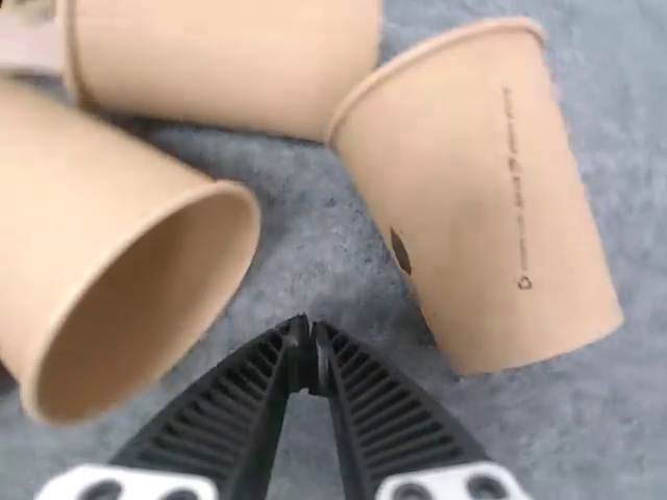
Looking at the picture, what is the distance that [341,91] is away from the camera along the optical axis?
14.4 cm

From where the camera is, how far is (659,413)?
16.5 centimetres

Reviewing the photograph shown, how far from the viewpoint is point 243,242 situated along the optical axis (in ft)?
0.46

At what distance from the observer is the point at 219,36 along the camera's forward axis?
130 millimetres

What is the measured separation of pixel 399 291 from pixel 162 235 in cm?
8.2

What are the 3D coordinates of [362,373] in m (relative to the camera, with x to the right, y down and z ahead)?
(0.008, 0.030, 0.110)

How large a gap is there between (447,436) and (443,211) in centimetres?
5.8

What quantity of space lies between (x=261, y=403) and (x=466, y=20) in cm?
19.0

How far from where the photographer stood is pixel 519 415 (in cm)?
15.9

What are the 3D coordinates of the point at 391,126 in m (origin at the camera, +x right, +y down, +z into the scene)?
(0.016, -0.031, 0.124)

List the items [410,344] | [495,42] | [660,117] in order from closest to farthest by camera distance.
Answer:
[495,42] → [410,344] → [660,117]

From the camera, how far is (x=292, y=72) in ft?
0.46

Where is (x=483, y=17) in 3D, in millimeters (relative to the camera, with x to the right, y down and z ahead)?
(69, -102, 213)

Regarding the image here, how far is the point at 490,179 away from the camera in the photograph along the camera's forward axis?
11.9 cm

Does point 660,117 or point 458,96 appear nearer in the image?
point 458,96

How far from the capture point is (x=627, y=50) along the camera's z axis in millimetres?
219

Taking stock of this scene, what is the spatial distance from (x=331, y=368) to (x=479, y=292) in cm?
4.4

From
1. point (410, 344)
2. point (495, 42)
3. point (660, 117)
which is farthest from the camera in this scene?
point (660, 117)

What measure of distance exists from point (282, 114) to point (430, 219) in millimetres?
59

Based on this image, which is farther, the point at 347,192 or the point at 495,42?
the point at 347,192

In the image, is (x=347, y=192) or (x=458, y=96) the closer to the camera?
(x=458, y=96)

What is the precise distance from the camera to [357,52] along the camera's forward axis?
0.14 meters

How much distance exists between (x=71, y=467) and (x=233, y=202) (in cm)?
9.1
